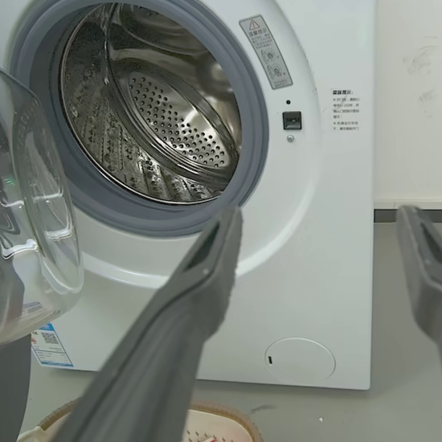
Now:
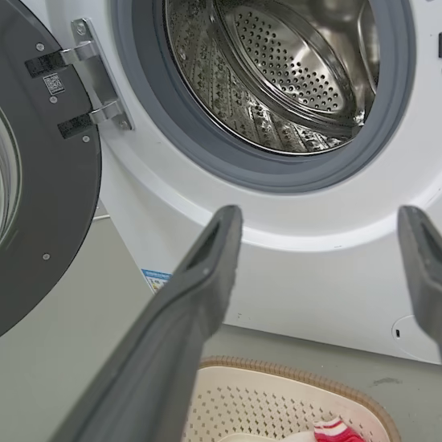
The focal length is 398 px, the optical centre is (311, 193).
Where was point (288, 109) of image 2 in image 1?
[177, 164]
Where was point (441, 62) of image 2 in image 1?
[286, 132]
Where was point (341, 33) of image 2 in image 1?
[225, 101]
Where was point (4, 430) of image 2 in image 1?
out of view
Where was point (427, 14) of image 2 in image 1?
[274, 99]
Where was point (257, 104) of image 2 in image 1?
[148, 159]
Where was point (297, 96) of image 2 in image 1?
[187, 153]
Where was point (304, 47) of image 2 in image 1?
[193, 110]
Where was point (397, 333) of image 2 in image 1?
[269, 359]
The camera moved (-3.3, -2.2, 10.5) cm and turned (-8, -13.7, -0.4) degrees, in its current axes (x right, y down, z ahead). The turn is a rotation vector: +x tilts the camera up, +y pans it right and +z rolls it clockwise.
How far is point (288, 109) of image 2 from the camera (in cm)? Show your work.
Same point in image 1: (177, 164)
Lens distortion: small
With the camera's turn undone = (177, 164) rotated by (8, 13.7, 0.4) degrees = (276, 109)
Shift in x = 276 - 288 = -12 px
Pixels from centre = 276 - 311 = -35 px
Depth = (focal length · move right - pixels from centre · move ahead) / shift = (398 · (-3.3) - (-35) · 10.5) / (-12) = (-1313.4 - (-367.5)) / (-12) = -945.9 / (-12) = 78.8 cm
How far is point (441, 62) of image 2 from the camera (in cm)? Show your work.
Same point in image 1: (286, 132)
Lens distortion: small
With the camera's turn undone = (286, 132) rotated by (8, 13.7, 0.4) degrees = (383, 72)
Shift in x = 383 - 441 = -58 px
Pixels from centre = 383 - 311 = 72 px
Depth = (focal length · move right - pixels from centre · move ahead) / shift = (398 · (-3.3) - 72 · 10.5) / (-58) = (-1313.4 - 756) / (-58) = -2069.4 / (-58) = 35.7 cm
